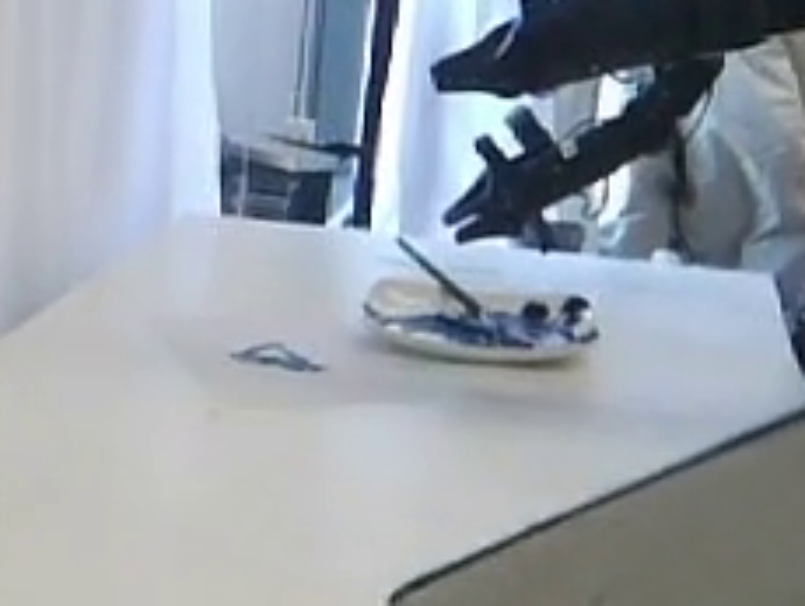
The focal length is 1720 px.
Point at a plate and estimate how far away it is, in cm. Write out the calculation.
Position in the image: (407, 310)
Opposite edges: (364, 311), (597, 339)
Span in the image = √((597 - 364)² + (339 - 311)²) = 235 px
True span ≈ 24.1 cm
Distance = focal length × true span / span in the image = 1720 × 24.1 / 235 = 176.4 cm
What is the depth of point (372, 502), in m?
1.30
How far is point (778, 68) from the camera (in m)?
2.93
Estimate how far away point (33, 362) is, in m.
1.61
